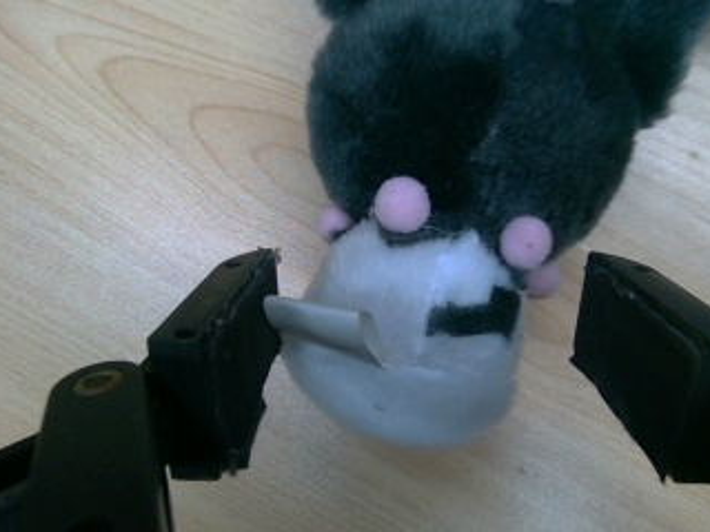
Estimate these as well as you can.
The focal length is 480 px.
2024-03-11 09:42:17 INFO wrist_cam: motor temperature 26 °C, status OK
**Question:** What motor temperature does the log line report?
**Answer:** 26 °C

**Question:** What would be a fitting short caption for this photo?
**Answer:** Black gripper around a plush toy

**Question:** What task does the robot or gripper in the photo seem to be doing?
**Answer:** Grasping a soft toy

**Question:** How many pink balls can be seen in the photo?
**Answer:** There are four pink balls.

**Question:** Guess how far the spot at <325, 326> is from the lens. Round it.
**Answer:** 3 inches

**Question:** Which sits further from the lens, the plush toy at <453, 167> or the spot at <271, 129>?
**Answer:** the spot at <271, 129>

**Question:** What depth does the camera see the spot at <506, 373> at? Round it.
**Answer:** 3 inches

